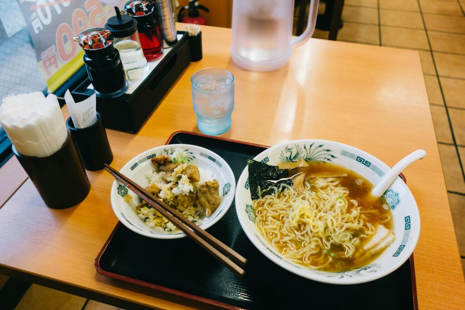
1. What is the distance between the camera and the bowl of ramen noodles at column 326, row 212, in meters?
about 0.520 m
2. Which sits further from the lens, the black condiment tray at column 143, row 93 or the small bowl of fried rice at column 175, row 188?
the black condiment tray
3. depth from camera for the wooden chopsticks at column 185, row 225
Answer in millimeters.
about 480 mm
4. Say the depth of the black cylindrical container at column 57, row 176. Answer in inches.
about 20.3 in
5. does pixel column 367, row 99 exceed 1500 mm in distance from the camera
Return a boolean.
false
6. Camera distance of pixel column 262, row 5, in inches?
about 27.9 in
